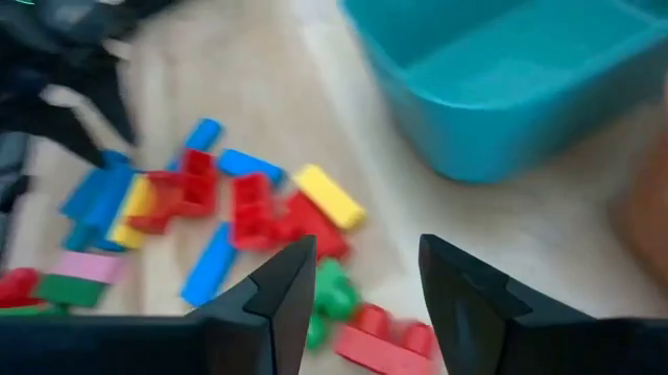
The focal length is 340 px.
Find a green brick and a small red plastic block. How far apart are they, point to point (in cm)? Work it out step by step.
Green brick: pixel (61, 290), depth ≈ 32.9 cm
Small red plastic block: pixel (252, 186), depth ≈ 29.7 cm
Difference in the image plane ≈ 22.1 cm
Depth difference = 32.9 - 29.7 = 3.2 cm
Total distance = √(difference in the image plane² + depth difference²) = √(22.1² + 3.2²) = 22.3 cm
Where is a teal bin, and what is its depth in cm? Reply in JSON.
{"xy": [506, 73], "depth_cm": 31.6}
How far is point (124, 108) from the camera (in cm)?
30.8
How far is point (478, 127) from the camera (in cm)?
19.0
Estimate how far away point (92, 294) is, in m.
0.320
